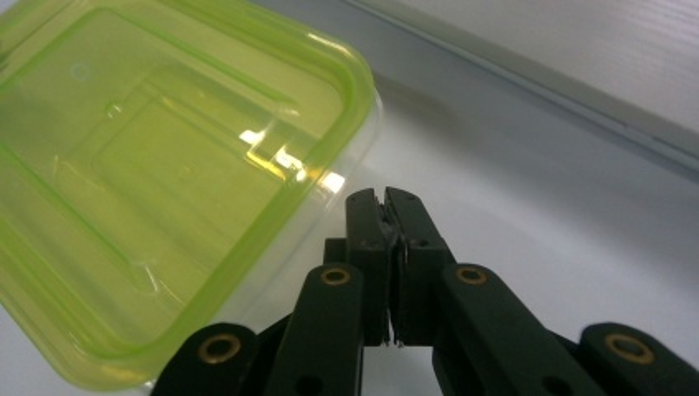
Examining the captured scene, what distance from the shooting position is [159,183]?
0.162 meters

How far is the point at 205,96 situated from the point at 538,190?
6.14 inches

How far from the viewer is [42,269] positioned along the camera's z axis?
150mm

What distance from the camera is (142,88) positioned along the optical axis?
7.29 inches

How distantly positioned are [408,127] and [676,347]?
11.4 centimetres

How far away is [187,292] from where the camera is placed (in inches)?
5.14

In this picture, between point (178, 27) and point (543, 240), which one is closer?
point (543, 240)

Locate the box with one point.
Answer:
(167, 183)

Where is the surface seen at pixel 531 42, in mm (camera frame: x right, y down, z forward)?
(73, -62, 141)

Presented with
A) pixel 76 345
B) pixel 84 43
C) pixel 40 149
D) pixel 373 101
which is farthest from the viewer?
pixel 84 43

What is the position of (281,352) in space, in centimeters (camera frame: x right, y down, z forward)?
(-1.0, 2.3, 5.3)

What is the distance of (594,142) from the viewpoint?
0.136 meters

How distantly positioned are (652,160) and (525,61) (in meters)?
0.059

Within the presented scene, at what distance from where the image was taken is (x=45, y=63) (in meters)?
0.202

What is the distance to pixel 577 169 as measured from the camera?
0.437ft

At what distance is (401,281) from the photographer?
79mm

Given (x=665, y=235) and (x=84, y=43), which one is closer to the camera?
(x=665, y=235)

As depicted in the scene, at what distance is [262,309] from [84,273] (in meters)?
0.083
